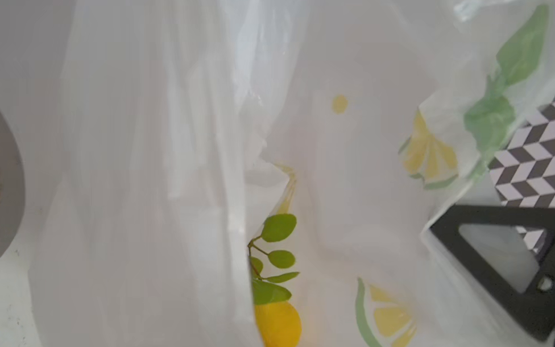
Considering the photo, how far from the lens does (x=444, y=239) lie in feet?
0.718

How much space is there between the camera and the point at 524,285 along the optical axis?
0.664ft

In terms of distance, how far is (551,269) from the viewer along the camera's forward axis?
19.9 centimetres

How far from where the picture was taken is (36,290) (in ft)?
0.678

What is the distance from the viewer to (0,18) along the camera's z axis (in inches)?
9.43

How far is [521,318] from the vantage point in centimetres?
19.7

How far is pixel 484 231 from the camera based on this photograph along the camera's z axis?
21.2 centimetres
